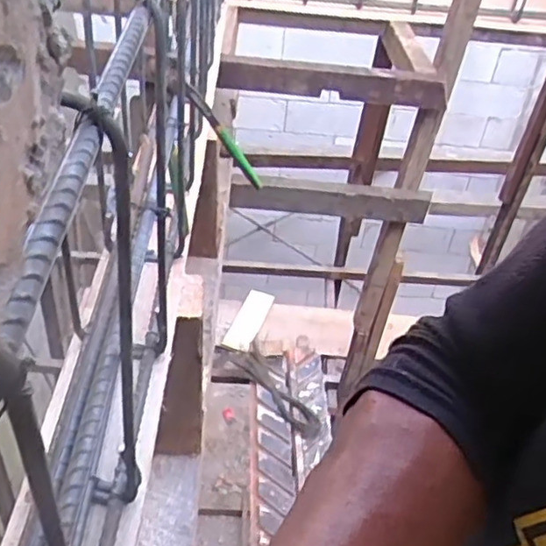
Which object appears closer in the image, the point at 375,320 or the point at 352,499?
the point at 352,499

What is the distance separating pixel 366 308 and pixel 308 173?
124.2 centimetres

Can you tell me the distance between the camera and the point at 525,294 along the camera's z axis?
0.293 m

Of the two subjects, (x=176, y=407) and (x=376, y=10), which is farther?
(x=376, y=10)

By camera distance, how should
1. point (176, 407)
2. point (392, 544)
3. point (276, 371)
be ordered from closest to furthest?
point (392, 544) → point (176, 407) → point (276, 371)

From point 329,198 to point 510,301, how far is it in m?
1.215

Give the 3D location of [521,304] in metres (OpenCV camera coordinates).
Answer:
(0.115, 0.015, 0.294)

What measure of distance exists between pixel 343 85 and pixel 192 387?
0.818 m

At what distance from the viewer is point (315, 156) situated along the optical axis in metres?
2.934

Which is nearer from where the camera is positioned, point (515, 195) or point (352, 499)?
point (352, 499)

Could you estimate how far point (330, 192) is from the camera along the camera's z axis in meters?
1.519

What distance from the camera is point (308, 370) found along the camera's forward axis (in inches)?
77.86

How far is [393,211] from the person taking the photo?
150.5 centimetres

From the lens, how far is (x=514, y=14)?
166.8cm

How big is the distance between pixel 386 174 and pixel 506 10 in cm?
123.7

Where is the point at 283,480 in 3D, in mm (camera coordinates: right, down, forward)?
(27, 523, 1599)

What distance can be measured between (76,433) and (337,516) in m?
0.158

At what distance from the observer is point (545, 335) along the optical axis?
0.287 meters

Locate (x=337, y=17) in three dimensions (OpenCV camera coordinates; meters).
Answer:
(0.176, -0.691, 1.701)

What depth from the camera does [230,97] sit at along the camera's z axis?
65.71 inches

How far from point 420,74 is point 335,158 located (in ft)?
5.232

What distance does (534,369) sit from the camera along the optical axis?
0.963 feet

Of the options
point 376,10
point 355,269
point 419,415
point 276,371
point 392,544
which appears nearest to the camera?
point 392,544
